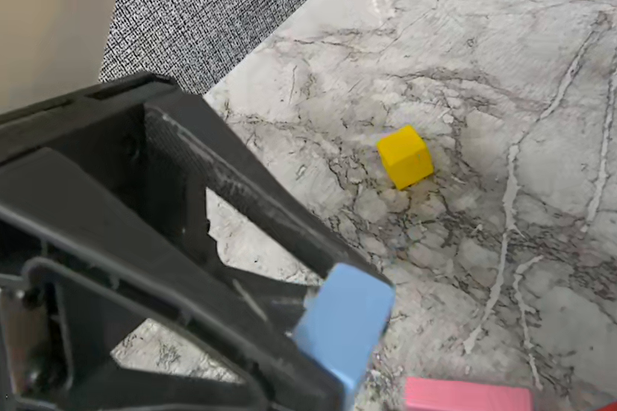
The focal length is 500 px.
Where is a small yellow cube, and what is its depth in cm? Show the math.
Position in the image: (402, 145)
Edges: (394, 132), (418, 181)
Span in pixels = √((418 − 394)² + (181 − 132)²) = 55 px
Real span ≈ 4.1 cm
Depth = focal length × real span / span in pixels = 500 × 4.1 / 55 = 37.3 cm
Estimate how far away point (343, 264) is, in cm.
11.8
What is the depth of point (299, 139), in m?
0.506
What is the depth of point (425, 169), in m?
0.398
